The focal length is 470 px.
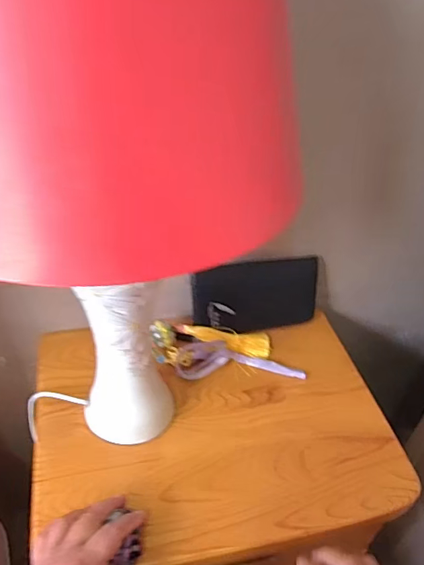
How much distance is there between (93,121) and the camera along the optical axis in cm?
27.6

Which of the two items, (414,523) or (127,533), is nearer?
(127,533)

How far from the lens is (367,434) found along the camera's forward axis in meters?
0.537

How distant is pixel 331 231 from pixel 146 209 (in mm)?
602

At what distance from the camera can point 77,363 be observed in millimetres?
624

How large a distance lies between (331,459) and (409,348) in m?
0.486

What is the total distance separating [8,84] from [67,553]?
0.352 m

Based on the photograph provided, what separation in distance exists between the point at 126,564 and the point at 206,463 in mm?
142

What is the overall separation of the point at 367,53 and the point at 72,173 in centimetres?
62.7

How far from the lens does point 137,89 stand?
277mm

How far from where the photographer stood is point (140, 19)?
0.268 m

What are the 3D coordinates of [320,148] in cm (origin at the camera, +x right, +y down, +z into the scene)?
(18.1, -20.9, 81.6)

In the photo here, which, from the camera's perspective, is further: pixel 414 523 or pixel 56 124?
pixel 414 523

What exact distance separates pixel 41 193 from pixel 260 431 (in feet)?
1.242

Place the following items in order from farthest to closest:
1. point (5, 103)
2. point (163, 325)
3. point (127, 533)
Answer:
1. point (163, 325)
2. point (127, 533)
3. point (5, 103)

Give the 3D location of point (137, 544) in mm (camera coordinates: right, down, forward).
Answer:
(-70, 247, 409)

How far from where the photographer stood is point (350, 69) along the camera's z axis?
30.28 inches

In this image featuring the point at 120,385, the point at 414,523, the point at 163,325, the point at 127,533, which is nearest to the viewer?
the point at 127,533

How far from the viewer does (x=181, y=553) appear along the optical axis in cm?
42.9

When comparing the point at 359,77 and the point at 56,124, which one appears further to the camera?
the point at 359,77

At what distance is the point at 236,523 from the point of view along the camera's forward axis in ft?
1.468

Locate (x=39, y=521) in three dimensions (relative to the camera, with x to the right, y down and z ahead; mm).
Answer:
(-171, 242, 443)

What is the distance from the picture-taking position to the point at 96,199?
0.927ft
